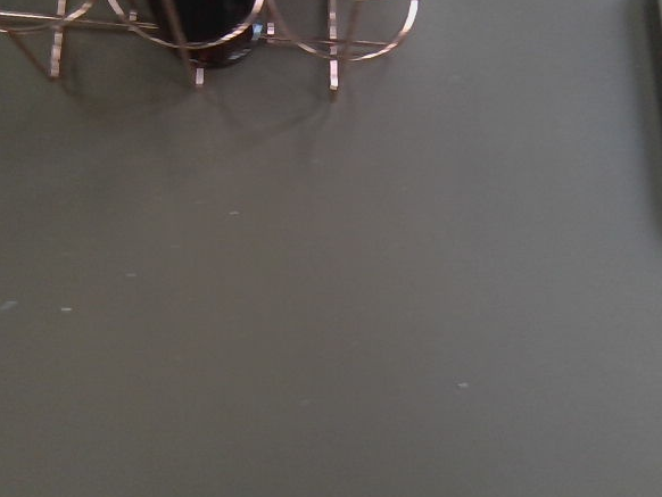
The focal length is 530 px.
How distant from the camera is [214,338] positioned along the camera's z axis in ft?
1.04

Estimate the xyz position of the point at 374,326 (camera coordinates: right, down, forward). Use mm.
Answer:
(28, 49, 334)

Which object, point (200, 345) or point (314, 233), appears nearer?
point (200, 345)

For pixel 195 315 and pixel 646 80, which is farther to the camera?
pixel 646 80

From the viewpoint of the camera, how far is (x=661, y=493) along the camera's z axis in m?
0.35

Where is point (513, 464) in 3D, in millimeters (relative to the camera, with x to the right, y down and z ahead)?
(115, 136, 335)

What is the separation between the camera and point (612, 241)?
1.216 ft

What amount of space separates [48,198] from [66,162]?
0.97 inches

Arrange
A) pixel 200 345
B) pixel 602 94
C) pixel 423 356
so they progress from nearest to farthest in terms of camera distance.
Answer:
pixel 200 345, pixel 423 356, pixel 602 94

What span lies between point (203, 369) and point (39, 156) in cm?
16.2

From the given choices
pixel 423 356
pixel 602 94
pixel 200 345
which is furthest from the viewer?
pixel 602 94

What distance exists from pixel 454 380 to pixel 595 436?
102mm

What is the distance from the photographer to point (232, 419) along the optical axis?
31.2 cm

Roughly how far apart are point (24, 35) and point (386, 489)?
35.9cm

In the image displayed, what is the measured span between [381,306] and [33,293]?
0.679 feet

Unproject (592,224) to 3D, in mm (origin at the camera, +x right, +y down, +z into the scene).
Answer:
(182, -17, 370)

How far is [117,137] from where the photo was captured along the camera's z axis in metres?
0.33

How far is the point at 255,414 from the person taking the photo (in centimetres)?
31.4

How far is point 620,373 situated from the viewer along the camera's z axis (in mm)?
356

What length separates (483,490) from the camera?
32.9 centimetres

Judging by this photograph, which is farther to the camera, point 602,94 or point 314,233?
point 602,94

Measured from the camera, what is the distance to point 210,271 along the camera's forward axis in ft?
1.06

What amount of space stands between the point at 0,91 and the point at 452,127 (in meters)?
0.29
